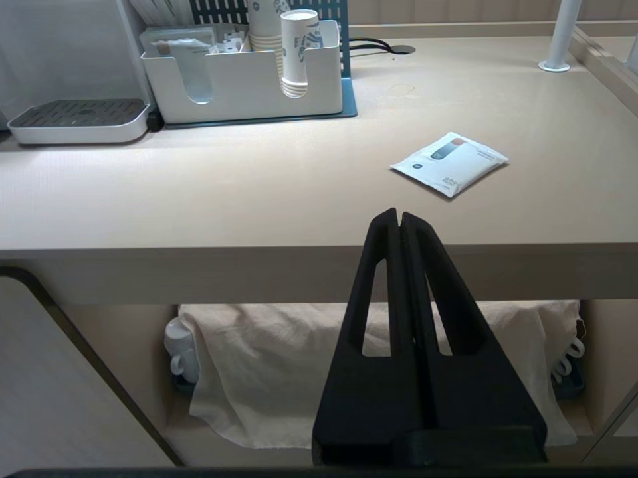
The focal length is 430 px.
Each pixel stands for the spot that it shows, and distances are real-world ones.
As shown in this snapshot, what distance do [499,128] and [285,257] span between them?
375 mm

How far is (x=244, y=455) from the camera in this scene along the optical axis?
84.6 centimetres

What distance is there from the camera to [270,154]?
59.7 centimetres

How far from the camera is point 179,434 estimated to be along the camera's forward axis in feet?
2.728

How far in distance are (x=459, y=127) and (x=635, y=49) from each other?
35.8 centimetres

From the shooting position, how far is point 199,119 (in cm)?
67.3

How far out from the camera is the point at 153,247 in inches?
18.58

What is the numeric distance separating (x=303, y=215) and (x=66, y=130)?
39.6cm

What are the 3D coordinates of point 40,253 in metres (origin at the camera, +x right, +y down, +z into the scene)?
(-0.298, 0.016, 0.492)

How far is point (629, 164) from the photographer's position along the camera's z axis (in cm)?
51.0

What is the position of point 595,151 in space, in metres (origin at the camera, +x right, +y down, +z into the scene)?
(0.370, -0.119, 0.542)

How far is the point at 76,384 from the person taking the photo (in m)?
0.677

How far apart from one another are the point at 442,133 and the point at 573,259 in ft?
0.857

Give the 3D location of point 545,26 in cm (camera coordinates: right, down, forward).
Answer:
(49.1, -46.2, 88.7)

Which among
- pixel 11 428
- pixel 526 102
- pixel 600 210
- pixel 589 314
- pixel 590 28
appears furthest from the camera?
pixel 590 28

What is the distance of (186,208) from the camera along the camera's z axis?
0.520 m

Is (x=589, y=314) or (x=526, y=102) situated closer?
(x=526, y=102)

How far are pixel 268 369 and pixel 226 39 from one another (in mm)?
554

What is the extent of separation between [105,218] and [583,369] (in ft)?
2.674

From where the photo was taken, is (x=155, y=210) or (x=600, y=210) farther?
(x=155, y=210)

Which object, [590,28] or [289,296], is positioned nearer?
[289,296]

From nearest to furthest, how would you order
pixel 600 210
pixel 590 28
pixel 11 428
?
pixel 600 210 → pixel 11 428 → pixel 590 28

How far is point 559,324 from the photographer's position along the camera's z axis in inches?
27.65
